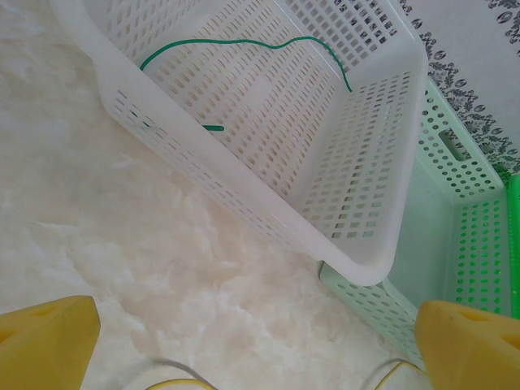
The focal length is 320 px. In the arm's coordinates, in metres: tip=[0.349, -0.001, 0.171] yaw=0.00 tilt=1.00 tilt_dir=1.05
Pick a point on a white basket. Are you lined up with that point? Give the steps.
White basket: pixel (311, 158)
Spot straight below the gripper: (111, 315)
Error right in the picture ≈ 0.189 m
Error up in the picture ≈ 0.172 m
Picture right, in the arm's axes = (cos(yaw), sin(yaw)) = (cos(0.00), sin(0.00)) = (1.000, 0.000)
Picture up, in the arm's axes = (-sin(yaw), cos(yaw)) = (0.000, 1.000)
Move = error right × picture right + error up × picture up = 0.189 × (1.000, 0.000) + 0.172 × (0.000, 1.000) = (0.189, 0.172) m
New position = tip + move = (0.349, -0.001) + (0.189, 0.172) = (0.538, 0.171) m
Length of the move = √(0.189² + 0.172²) = 0.256 m
Lined up (within 0.02 m)? 0.256 ≥ 0.02, so no
